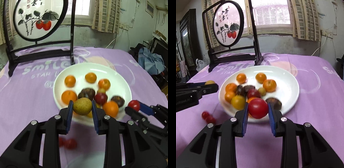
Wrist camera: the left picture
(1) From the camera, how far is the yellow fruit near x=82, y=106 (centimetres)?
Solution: 11cm
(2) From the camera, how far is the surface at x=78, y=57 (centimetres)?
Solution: 40cm
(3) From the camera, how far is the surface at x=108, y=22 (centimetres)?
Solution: 61cm
